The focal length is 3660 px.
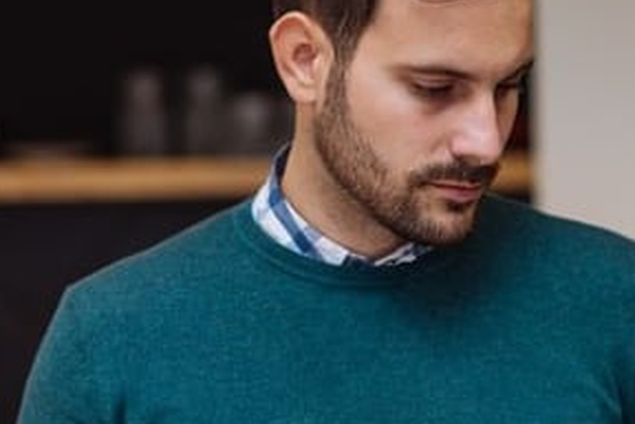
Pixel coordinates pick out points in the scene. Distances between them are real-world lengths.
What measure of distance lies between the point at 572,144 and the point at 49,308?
45.3 inches

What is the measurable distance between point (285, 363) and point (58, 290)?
138 inches

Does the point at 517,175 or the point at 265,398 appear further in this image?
the point at 517,175

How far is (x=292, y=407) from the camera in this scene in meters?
2.72

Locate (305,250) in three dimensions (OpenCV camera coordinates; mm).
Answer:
(-9, 30, 2813)

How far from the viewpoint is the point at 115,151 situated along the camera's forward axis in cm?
617

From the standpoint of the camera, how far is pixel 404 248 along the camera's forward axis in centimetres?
281

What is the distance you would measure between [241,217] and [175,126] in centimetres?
306

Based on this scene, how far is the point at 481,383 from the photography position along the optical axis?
2.74 metres

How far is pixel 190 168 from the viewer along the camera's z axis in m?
5.74

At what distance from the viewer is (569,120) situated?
215 inches

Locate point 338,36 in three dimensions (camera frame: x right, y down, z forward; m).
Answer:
(0.02, -0.13, 2.74)

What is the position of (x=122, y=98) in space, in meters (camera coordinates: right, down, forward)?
(-0.32, -0.19, 6.12)

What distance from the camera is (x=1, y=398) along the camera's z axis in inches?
245

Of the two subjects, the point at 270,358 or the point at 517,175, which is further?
the point at 517,175

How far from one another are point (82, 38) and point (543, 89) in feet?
3.41

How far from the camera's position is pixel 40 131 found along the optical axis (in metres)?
6.21

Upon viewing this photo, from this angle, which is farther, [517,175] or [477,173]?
[517,175]

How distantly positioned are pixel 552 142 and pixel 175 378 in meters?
2.78

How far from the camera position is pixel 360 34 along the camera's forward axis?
2.71 m

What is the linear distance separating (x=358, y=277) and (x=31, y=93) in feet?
11.4
